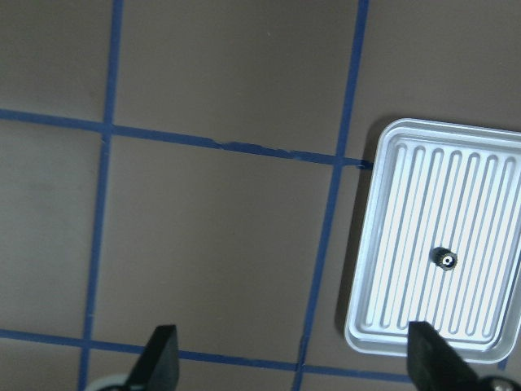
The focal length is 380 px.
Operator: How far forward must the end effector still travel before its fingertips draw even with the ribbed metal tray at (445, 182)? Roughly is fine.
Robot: 24 centimetres.
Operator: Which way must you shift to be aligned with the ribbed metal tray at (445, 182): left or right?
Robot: Right.
